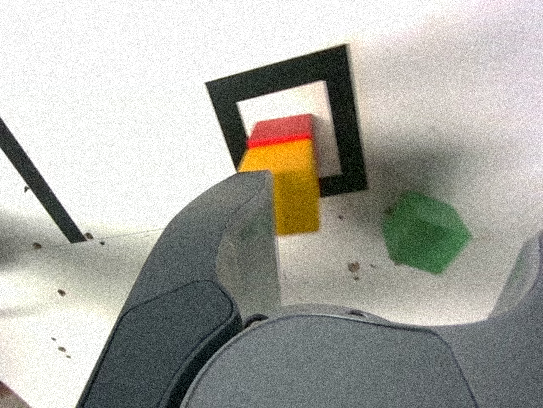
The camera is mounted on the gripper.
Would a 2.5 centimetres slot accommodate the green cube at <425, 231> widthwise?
No.
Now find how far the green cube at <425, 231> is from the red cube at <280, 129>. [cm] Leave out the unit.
11.9
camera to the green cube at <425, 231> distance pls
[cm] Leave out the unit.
22.3
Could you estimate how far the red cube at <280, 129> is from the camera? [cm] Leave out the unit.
21.2
